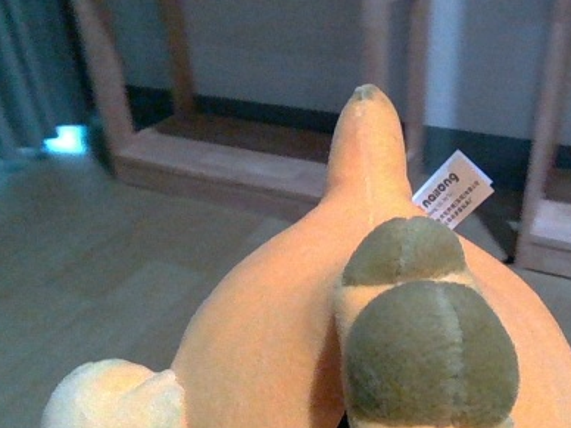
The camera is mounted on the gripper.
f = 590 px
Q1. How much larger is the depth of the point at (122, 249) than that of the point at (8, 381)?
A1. about 27.0 cm

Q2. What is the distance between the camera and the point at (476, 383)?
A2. about 6.6 cm

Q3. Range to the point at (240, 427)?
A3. about 12.3 cm

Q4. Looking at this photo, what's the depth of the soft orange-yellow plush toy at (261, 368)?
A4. about 12.8 cm

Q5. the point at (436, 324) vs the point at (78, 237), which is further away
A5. the point at (78, 237)

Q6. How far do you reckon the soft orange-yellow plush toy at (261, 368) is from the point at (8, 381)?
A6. about 86.1 cm

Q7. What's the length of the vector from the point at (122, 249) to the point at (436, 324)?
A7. about 112.0 cm

